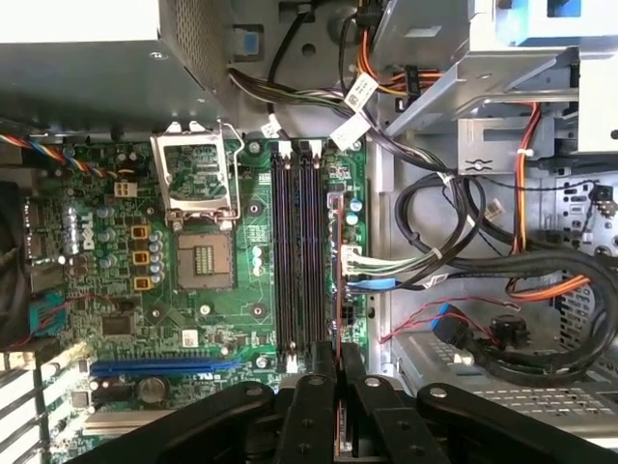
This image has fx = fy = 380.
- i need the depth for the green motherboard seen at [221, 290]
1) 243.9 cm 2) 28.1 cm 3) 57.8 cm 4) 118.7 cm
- 2
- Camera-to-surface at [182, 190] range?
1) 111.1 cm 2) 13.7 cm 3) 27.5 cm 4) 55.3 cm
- 3
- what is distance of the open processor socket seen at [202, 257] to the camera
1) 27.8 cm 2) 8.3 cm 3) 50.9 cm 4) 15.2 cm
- 1
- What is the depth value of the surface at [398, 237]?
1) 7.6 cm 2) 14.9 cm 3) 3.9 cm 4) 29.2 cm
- 4
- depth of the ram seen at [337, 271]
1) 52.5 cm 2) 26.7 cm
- 2
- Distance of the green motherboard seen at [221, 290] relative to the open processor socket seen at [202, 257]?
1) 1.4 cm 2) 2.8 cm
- 2
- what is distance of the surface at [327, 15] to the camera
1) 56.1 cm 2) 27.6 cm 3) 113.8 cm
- 2
